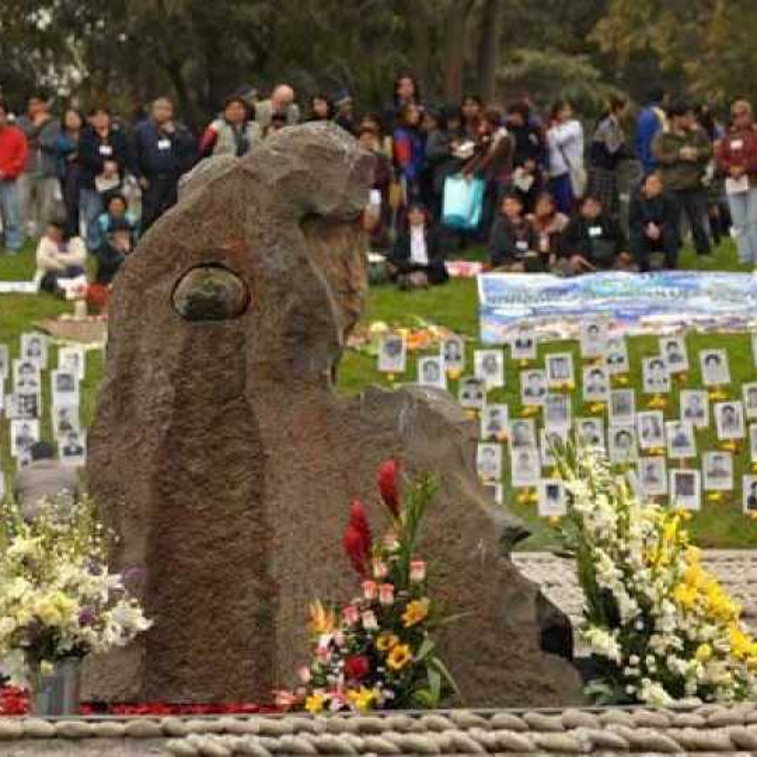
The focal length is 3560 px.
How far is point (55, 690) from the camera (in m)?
17.359
